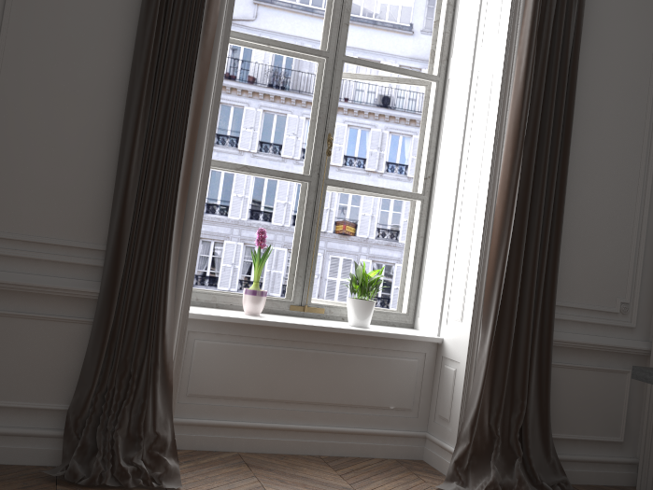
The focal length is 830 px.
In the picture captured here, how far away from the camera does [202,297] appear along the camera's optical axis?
4.59 metres

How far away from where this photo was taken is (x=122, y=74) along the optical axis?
3774mm

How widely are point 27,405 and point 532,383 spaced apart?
8.11 feet

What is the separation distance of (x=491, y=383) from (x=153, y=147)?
2.08 m

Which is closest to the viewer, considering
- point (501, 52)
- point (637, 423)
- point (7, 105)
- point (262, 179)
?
point (7, 105)

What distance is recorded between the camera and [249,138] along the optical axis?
7.58 meters

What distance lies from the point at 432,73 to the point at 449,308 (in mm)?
1519

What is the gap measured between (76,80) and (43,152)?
1.16 feet

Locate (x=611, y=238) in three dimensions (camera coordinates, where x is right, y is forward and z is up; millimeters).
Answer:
(1616, 4628, 37)

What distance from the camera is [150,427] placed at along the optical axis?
12.1 ft

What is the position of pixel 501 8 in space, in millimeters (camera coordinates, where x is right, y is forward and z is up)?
(968, 4475, 1309)

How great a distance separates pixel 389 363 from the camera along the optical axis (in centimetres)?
461

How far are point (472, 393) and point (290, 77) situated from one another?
4.25 metres

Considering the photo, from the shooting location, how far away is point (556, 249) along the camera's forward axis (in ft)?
14.3

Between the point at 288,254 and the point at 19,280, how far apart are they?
4183 millimetres

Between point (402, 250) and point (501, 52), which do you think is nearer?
point (501, 52)

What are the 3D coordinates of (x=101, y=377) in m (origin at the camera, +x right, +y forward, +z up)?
(-0.98, 3.69, -0.58)

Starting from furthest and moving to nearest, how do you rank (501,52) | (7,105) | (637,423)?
(637,423), (501,52), (7,105)

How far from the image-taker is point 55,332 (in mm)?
3730

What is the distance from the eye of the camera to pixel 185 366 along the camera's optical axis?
4272mm

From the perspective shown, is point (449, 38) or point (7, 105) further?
point (449, 38)

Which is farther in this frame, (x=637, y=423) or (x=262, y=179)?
(x=262, y=179)

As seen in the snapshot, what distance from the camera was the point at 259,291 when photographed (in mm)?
4467
